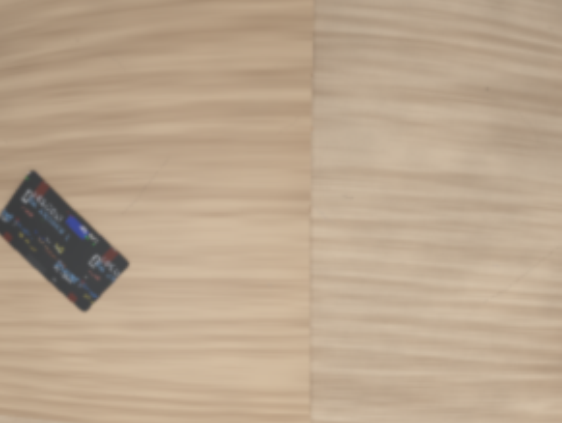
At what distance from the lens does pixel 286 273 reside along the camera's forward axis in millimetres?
312

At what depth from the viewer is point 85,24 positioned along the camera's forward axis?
26.8 cm

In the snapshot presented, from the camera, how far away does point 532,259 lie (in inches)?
11.78

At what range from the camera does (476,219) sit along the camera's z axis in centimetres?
29.3

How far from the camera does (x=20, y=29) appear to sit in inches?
10.65

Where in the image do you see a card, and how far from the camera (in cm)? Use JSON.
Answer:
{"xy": [58, 242], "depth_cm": 31.4}

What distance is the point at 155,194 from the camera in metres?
0.300

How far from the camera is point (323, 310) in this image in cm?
32.2

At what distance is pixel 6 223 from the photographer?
31.2 centimetres
